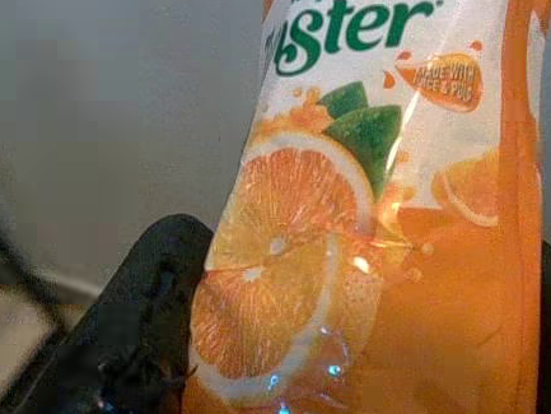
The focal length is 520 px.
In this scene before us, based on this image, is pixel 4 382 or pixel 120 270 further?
pixel 4 382

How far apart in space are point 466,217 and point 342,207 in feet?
0.050

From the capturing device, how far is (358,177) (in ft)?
0.217

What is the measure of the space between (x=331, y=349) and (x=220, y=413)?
16 millimetres

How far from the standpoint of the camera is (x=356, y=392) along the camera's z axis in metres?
0.060

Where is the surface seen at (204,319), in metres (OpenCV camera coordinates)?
(-0.009, 0.015, 0.069)

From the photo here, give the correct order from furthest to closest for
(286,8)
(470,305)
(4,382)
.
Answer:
(4,382), (286,8), (470,305)

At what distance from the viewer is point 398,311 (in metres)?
0.060

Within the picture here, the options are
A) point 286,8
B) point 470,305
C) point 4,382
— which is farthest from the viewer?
point 4,382

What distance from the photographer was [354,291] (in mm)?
62

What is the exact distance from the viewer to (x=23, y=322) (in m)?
0.914

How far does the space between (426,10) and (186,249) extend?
1.95 inches

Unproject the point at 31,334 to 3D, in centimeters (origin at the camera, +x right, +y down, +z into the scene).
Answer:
(-41.2, 21.5, 90.0)

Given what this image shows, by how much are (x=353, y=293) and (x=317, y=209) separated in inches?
0.47

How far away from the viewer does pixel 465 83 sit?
0.068 metres

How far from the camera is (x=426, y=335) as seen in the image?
60 millimetres

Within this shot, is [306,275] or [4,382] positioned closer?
[306,275]

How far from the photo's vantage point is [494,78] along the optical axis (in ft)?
0.225

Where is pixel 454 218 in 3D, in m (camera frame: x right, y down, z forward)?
(0.022, 0.001, 0.063)

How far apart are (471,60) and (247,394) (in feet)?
0.171

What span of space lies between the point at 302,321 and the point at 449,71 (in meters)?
0.038

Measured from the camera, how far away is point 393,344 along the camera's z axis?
2.36 inches
